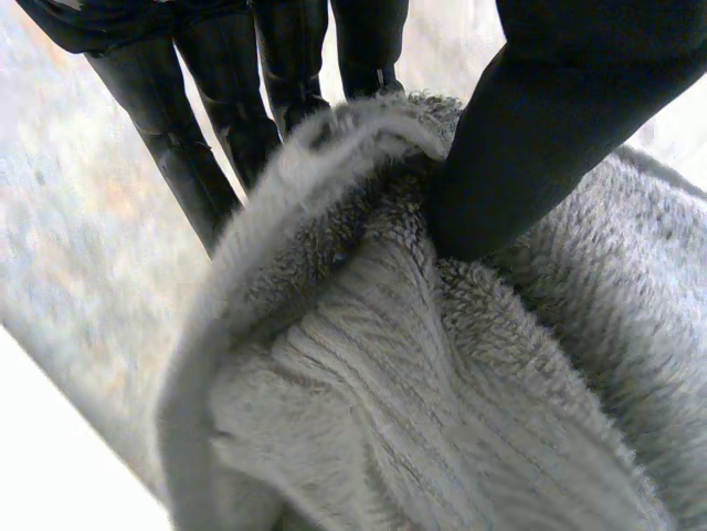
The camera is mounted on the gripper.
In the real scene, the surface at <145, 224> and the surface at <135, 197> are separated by 1.2 inches, point to point.
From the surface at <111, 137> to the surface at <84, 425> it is 12.3 inches.
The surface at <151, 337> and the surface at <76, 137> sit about 9.3 inches from each other.
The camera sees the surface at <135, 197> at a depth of 19.0 inches.
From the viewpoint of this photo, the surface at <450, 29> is 21.7 inches away.
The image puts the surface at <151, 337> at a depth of 19.1 inches.
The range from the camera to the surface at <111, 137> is 18.8 inches.
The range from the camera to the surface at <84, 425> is 17.9 inches.
